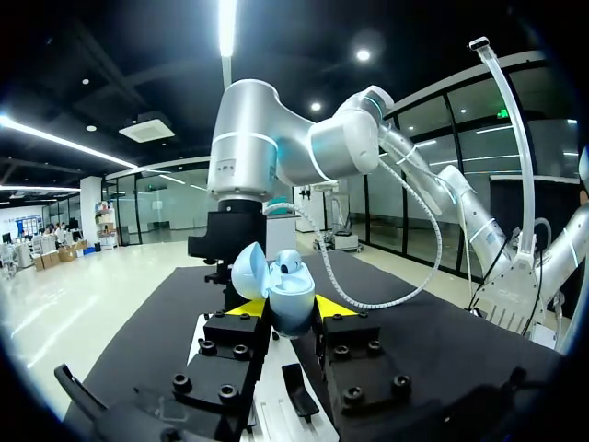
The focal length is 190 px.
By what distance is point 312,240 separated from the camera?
402.2 centimetres

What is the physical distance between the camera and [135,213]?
13.746 feet

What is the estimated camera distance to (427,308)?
0.975 ft

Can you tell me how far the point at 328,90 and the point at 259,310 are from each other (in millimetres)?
3436

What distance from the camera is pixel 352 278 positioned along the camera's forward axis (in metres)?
0.51

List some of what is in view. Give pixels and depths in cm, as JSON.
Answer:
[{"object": "case", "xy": [281, 286], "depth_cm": 10.1}]

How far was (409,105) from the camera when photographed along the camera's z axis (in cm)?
221.3

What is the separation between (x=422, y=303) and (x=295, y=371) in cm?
31.0

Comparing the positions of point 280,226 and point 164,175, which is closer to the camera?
point 280,226

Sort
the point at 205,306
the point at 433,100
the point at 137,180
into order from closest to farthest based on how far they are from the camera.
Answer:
the point at 205,306
the point at 433,100
the point at 137,180

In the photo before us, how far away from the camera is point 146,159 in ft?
13.44

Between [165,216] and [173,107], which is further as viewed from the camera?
[165,216]

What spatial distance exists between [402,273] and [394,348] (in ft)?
6.79

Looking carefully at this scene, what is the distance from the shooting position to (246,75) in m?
2.07

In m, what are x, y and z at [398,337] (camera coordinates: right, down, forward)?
(0.159, 0.180, 0.240)

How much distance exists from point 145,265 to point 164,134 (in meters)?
2.57

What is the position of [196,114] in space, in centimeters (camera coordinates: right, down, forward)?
(-191.2, -207.4, 287.5)

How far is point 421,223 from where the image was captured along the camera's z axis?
231.8cm
